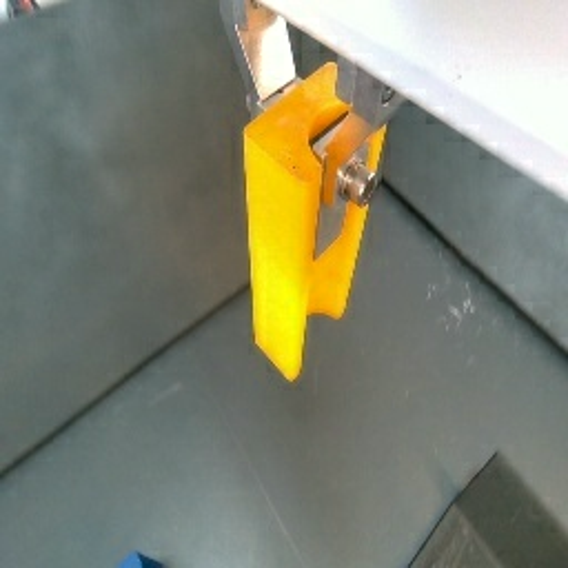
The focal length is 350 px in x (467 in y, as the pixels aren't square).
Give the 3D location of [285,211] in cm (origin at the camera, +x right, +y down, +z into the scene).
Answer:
(0.3, -2.0, 12.5)

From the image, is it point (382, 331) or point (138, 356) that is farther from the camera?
point (382, 331)

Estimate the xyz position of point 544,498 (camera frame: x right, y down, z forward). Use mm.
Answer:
(192, 114, 247)

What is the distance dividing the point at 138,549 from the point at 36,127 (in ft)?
0.76

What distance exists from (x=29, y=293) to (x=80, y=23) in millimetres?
153

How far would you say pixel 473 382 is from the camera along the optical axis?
11.32 inches

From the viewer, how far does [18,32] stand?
23.7 cm

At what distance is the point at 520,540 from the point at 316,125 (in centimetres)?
23.3

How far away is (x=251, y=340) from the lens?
1.011 ft

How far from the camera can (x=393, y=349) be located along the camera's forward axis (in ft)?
0.99

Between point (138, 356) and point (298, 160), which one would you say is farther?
point (138, 356)

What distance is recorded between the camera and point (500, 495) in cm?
22.3

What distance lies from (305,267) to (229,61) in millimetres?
224

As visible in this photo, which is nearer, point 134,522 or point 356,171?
point 356,171

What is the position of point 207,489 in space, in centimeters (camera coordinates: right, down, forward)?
(-5.1, 11.1, 25.3)

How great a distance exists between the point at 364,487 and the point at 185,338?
0.17 metres

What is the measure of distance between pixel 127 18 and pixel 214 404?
23.6 cm

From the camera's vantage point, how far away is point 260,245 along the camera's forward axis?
0.14 meters

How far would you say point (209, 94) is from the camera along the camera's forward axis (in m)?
0.30

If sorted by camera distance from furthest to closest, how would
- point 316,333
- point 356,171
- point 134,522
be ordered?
1. point 316,333
2. point 134,522
3. point 356,171

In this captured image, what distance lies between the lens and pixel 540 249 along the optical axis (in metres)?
0.30

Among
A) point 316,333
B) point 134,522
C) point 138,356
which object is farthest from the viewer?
point 316,333

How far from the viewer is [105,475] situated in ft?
0.84
